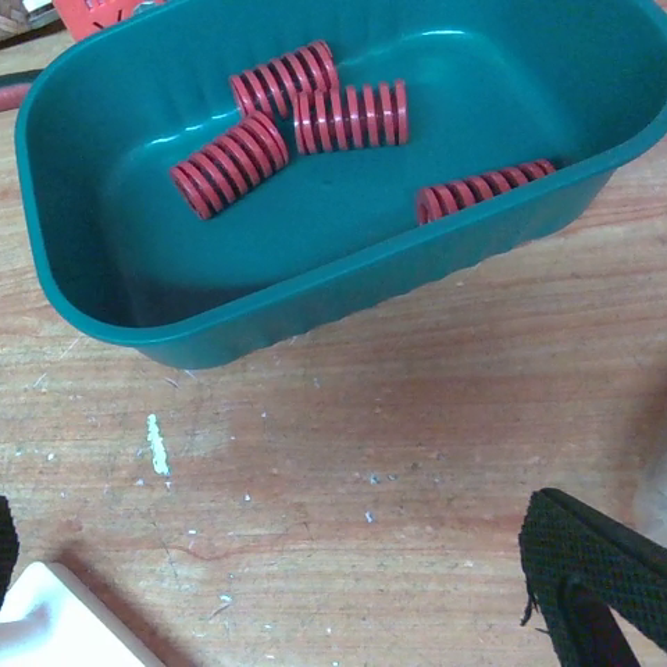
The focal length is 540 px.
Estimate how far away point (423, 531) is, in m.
0.20
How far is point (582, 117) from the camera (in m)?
0.24
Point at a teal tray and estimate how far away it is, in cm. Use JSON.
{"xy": [570, 82], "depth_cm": 23.6}
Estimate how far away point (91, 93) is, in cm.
25.6
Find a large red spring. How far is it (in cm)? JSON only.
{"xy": [218, 174], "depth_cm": 24.8}
